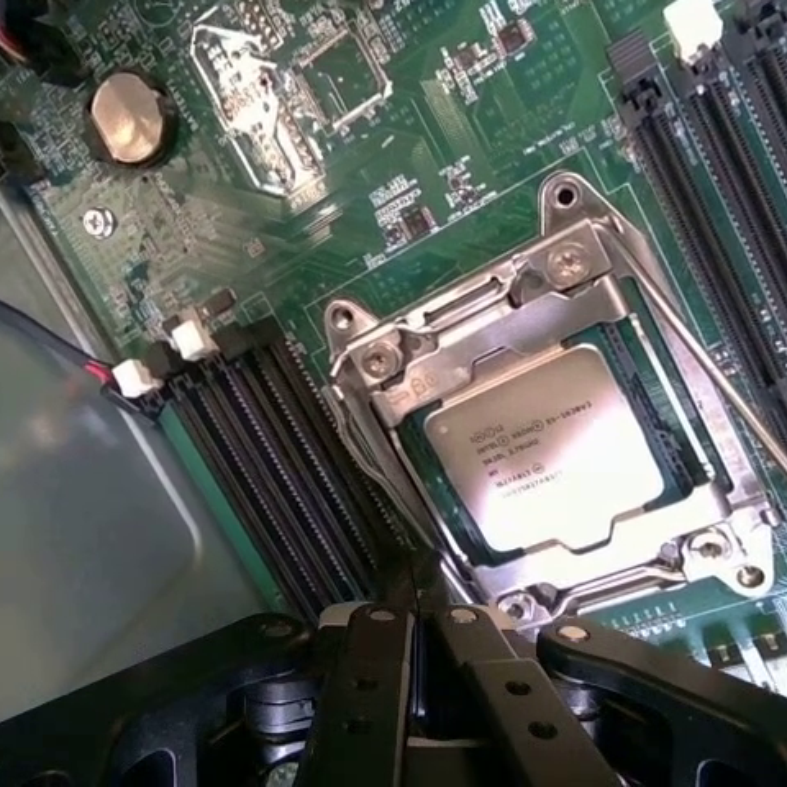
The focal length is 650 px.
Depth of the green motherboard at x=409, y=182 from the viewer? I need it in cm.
14.4 centimetres.
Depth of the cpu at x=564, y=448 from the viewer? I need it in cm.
14.3 centimetres.
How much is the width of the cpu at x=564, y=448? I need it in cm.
4.3 centimetres.
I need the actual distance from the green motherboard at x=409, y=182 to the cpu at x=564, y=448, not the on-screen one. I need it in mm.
69 millimetres.
